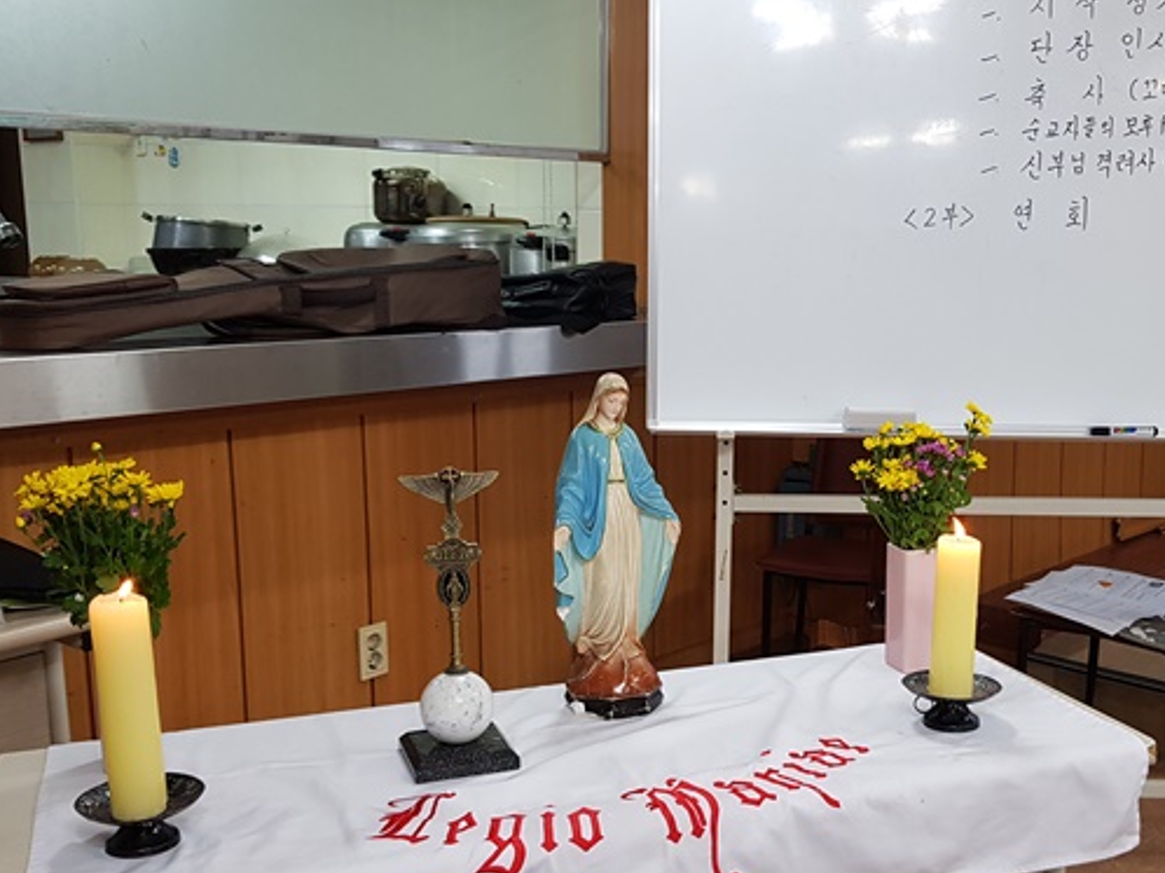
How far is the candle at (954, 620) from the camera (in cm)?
153.9
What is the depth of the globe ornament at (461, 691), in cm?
142.8
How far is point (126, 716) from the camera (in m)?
1.19
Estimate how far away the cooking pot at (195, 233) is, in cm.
411.2
